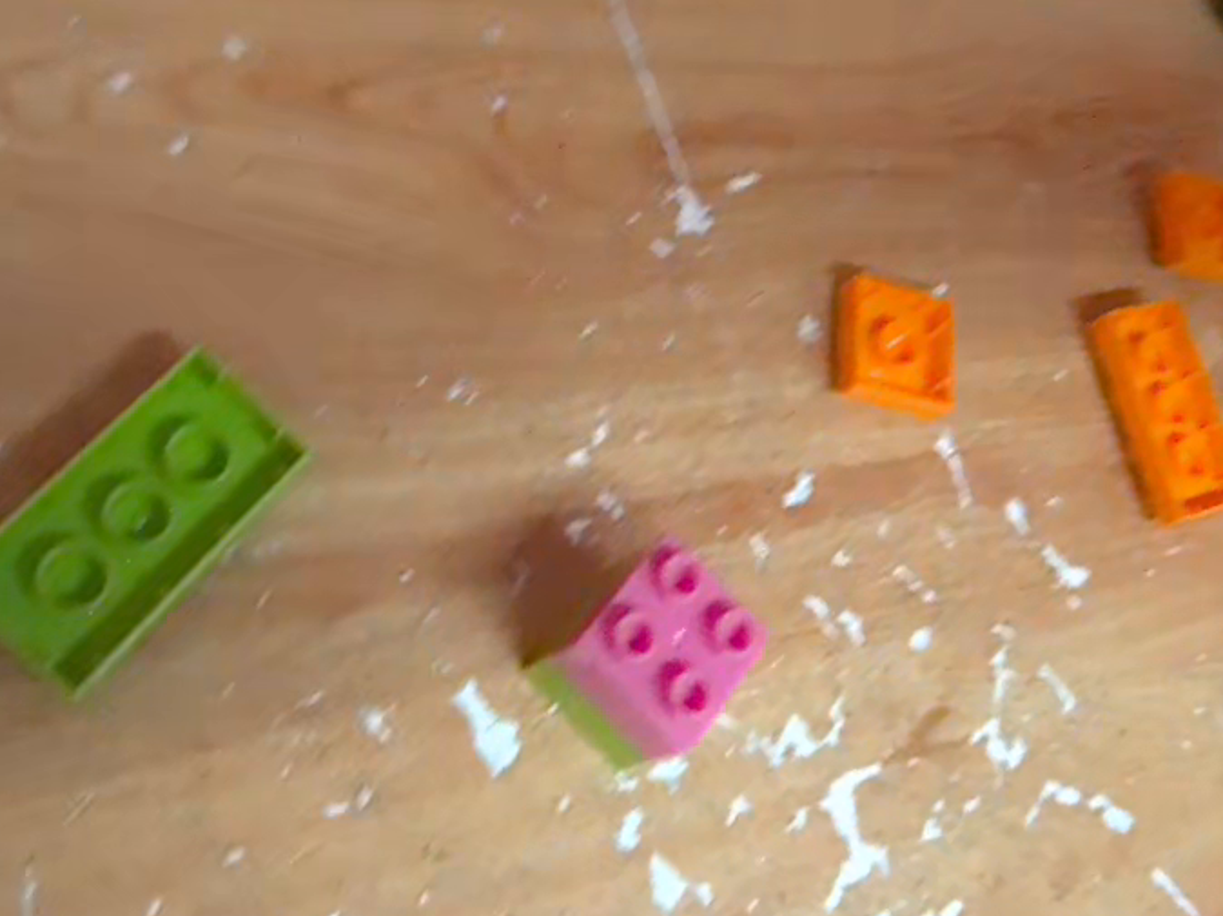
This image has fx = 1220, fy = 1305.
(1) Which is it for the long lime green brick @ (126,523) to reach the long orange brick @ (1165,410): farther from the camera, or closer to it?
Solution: Farther
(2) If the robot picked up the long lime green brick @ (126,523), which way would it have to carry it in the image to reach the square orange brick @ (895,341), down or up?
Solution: Up
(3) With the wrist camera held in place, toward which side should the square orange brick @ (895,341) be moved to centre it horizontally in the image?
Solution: Left
